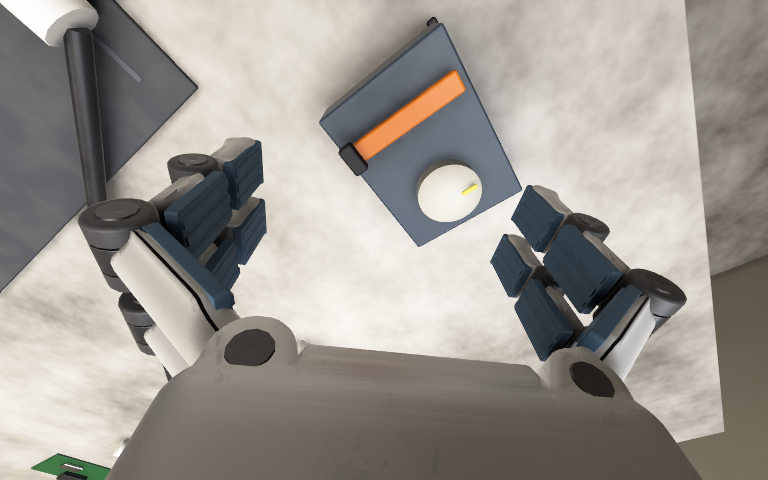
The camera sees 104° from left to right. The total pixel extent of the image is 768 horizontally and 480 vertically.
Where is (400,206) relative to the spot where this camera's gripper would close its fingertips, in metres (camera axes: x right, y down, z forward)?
(0.012, -0.015, 0.129)

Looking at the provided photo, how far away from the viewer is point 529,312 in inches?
4.99

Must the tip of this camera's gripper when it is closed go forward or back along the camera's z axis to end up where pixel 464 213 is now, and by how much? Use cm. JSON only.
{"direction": "forward", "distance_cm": 11.3}

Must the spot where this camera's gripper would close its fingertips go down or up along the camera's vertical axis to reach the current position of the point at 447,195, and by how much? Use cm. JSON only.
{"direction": "up", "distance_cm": 2.1}

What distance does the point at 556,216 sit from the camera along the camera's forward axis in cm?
11.9

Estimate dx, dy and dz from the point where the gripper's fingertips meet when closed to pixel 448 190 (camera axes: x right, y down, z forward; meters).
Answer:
(0.049, -0.025, 0.096)

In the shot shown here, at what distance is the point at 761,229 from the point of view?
1267 millimetres

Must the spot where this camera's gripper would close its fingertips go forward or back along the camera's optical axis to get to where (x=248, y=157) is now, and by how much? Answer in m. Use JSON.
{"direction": "back", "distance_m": 0.031}

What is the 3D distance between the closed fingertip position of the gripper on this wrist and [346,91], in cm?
16.4

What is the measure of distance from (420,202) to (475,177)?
4.9 centimetres

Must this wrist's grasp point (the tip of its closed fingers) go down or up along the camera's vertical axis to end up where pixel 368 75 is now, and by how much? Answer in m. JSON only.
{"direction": "up", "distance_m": 0.120}

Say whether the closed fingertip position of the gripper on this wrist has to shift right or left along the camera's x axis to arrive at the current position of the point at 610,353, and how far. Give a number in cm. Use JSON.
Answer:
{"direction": "right", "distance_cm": 4.8}

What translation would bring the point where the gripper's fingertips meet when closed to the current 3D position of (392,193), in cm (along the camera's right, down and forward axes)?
(0.4, -2.6, 12.1)

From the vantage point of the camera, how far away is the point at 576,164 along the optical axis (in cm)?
30.4

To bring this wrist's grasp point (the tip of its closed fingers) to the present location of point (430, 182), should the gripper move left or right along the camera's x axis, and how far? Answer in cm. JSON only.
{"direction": "right", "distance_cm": 3.5}

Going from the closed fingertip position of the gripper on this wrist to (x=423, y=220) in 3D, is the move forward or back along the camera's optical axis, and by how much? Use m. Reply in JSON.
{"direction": "forward", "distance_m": 0.138}

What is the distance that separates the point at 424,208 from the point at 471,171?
4.8 cm

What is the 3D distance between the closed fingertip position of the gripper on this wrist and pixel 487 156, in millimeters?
143

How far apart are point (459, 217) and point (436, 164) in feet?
0.166

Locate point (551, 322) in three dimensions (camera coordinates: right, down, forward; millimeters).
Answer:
(63, 31, 113)
